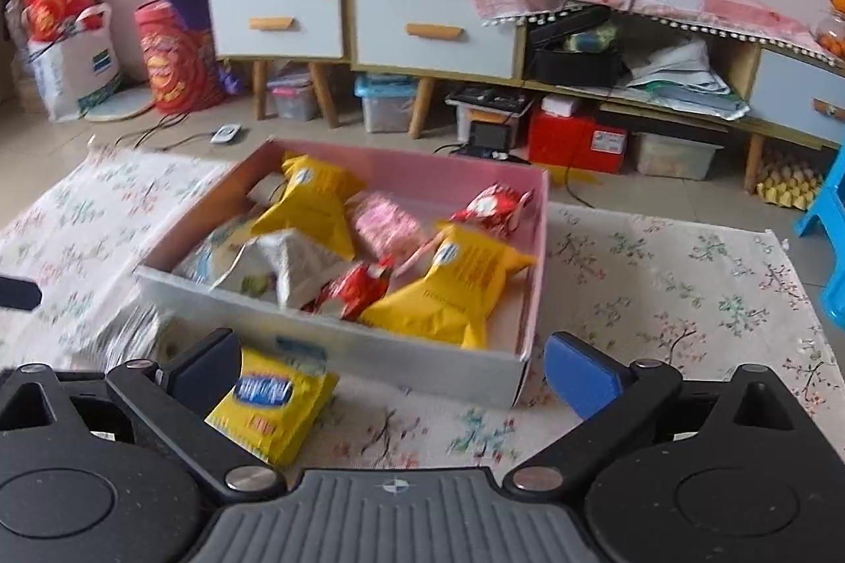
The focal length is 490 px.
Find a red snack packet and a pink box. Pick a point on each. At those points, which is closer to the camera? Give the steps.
Red snack packet: at (346, 298), depth ≈ 27.8 cm
Pink box: at (430, 184), depth ≈ 41.3 cm
Depths: 27.8 < 41.3
Closer: red snack packet
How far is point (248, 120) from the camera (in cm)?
131.6
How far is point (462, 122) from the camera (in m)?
1.16
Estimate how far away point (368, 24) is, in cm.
103.8
